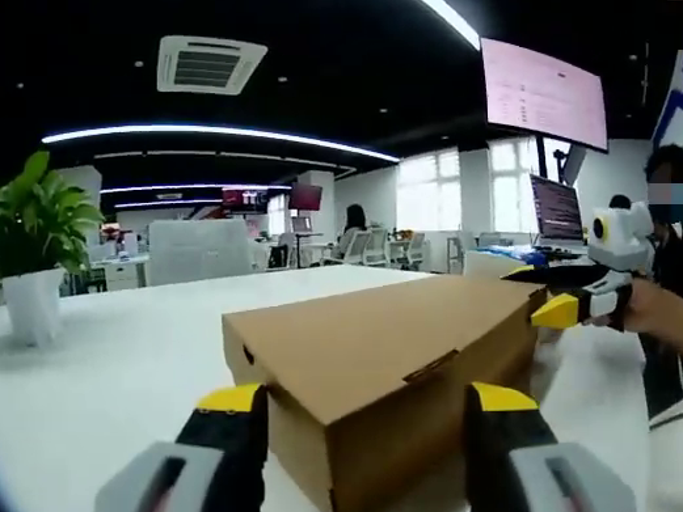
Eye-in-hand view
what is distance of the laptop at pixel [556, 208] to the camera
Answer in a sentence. Measured from the camera, the laptop at pixel [556, 208] is 2.5 feet away.
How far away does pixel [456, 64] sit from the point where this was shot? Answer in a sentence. The camera is separated from pixel [456, 64] by 7.3 feet.
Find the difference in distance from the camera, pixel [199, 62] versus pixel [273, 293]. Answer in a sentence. The range offset of pixel [199, 62] beyond pixel [273, 293] is 3.3 feet.
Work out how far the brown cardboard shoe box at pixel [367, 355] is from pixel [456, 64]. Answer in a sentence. Pixel [456, 64] lies at a distance from the brown cardboard shoe box at pixel [367, 355] of about 10.5 feet.
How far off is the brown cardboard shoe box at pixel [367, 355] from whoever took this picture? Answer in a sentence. The brown cardboard shoe box at pixel [367, 355] sits 0.4 feet from the camera.
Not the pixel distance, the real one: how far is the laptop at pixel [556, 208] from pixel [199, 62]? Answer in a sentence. Taking depth into account, the laptop at pixel [556, 208] and pixel [199, 62] are 8.9 feet apart.
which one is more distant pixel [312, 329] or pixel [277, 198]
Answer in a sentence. Of pixel [312, 329] and pixel [277, 198], the camera is farther from pixel [277, 198].
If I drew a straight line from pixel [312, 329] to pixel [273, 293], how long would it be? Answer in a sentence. In the real scene, pixel [312, 329] and pixel [273, 293] are separated by 1.9 feet, point to point.
